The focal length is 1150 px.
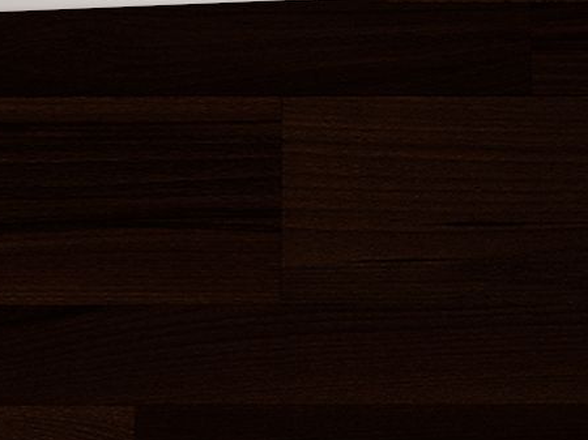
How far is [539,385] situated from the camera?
471 mm

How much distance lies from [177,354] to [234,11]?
145 millimetres

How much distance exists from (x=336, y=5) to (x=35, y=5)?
150 millimetres

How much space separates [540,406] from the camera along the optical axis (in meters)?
0.47

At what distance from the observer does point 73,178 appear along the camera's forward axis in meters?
0.48

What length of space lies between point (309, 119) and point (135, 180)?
8cm

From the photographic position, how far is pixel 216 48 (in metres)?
0.48

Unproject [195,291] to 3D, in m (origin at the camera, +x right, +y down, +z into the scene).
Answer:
(-0.04, 0.03, 0.48)

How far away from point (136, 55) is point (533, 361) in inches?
8.2

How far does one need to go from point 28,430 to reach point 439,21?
24 centimetres

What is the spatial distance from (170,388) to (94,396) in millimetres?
31

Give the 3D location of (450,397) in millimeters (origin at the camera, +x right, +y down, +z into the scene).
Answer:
(64, 72, 472)

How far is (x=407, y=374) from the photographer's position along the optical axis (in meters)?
0.47

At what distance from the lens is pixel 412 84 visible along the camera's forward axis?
18.8 inches

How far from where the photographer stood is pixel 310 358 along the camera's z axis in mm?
475

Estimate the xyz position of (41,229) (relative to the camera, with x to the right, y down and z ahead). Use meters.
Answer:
(-0.10, 0.00, 0.48)

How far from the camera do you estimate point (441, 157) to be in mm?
476

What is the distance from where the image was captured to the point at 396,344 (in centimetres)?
47
